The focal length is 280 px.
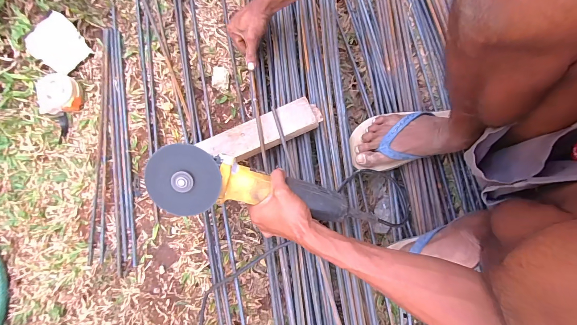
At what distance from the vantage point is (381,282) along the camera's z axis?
0.343m

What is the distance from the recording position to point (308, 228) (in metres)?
0.386

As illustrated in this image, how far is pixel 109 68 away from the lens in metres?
0.624

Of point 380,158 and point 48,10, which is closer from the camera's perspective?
point 380,158

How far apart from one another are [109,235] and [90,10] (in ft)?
1.670

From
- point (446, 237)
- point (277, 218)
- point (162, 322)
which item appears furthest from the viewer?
point (162, 322)

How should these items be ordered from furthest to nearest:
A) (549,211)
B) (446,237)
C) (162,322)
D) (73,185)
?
(73,185) > (162,322) > (446,237) > (549,211)

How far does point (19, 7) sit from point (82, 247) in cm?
56.4

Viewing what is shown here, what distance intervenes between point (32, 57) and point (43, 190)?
0.971ft

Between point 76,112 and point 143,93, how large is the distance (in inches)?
5.80

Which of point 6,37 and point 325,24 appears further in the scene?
point 6,37

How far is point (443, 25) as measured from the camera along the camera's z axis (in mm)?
620

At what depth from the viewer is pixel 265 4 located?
50.7 centimetres

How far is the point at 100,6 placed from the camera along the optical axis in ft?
2.102

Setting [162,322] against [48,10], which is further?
[48,10]

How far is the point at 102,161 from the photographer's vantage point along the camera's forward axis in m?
0.607

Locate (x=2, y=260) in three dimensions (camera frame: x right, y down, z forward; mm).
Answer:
(-642, 218, 628)

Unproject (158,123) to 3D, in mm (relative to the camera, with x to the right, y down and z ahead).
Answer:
(-285, -85, 616)

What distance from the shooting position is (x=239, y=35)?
0.560 metres

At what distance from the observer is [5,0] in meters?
0.639

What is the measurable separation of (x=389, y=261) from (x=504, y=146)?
20.1 centimetres

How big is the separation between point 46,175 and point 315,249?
2.050 ft

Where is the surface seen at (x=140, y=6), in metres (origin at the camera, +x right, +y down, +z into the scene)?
(-0.340, -0.359, 0.645)
